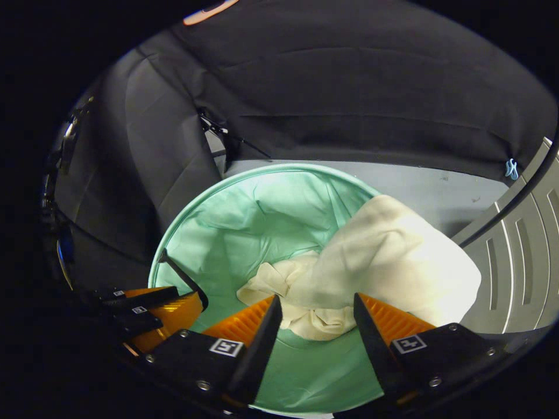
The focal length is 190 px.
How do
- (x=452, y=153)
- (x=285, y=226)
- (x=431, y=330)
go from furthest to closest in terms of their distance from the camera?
(x=452, y=153) → (x=285, y=226) → (x=431, y=330)

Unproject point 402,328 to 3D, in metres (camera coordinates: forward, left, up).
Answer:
(0.067, -0.065, -0.078)

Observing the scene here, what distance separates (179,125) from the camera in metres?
0.67

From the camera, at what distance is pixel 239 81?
628 mm

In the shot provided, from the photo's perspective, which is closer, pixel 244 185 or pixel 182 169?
pixel 244 185

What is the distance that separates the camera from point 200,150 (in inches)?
30.03

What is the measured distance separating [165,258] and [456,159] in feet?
3.98

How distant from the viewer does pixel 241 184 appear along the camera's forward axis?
0.940 feet

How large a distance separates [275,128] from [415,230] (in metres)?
0.89

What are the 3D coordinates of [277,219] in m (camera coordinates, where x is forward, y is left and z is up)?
(0.332, 0.004, -0.021)

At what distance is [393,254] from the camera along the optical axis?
14.0 cm

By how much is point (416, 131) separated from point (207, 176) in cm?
99.1

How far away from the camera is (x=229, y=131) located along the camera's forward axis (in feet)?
2.92

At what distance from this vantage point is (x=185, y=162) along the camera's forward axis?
28.50 inches

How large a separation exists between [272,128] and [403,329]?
973 millimetres

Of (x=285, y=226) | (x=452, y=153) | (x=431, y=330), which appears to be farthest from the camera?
(x=452, y=153)

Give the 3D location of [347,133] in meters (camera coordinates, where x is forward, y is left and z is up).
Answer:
(0.765, -0.305, 0.411)

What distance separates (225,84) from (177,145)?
385 millimetres

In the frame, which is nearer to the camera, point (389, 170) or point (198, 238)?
point (198, 238)

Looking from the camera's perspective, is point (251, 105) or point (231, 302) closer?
point (231, 302)

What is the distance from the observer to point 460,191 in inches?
22.59

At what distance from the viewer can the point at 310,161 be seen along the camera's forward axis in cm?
92.8

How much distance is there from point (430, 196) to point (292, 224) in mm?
708
